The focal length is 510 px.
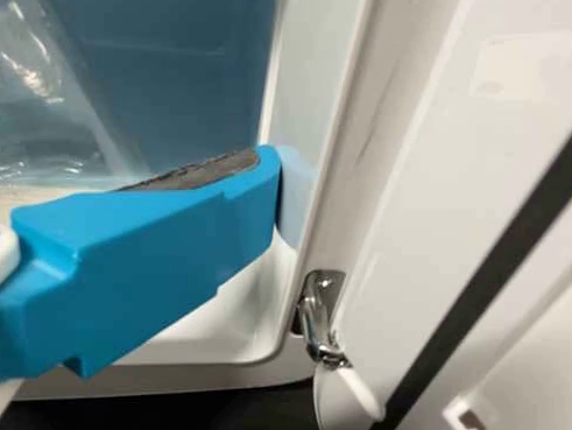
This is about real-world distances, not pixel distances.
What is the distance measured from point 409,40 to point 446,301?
0.051 m

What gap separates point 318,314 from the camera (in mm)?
150

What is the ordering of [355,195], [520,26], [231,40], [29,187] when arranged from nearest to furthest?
[520,26], [355,195], [29,187], [231,40]

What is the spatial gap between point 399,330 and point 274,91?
0.317 ft

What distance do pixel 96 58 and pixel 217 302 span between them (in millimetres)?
179

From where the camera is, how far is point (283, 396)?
0.197 metres

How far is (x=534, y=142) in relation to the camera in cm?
7.9

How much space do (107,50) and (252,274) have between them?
0.180 metres

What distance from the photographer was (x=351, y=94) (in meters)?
0.105

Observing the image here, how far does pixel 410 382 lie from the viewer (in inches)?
4.78

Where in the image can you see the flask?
(2, 87)

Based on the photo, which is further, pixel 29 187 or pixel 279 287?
pixel 29 187

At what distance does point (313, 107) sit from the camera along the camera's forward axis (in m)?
0.124

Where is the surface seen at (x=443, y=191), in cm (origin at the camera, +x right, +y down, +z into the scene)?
(3.0, -0.4, 9.7)

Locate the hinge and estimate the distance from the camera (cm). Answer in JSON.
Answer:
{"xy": [322, 325], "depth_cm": 14.9}

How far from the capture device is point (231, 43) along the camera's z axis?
29.9 centimetres

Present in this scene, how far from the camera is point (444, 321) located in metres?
0.106

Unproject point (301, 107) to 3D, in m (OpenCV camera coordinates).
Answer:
(0.004, -0.029, 0.137)

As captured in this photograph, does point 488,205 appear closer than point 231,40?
Yes
